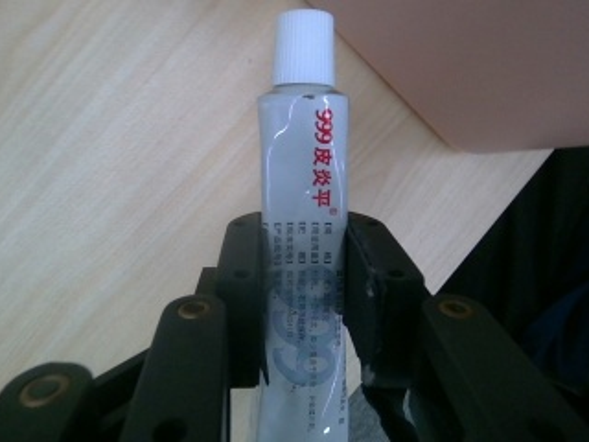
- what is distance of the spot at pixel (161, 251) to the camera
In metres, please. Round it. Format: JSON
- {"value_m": 0.19}
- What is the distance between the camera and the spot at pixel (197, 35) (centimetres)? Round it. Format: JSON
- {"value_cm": 19}
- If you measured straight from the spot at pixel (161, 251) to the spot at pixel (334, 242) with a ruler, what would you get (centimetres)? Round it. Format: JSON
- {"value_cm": 12}
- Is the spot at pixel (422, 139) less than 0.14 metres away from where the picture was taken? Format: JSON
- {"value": false}
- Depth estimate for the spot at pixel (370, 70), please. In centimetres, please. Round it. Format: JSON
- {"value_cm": 21}
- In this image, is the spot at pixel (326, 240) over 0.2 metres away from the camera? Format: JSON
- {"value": false}
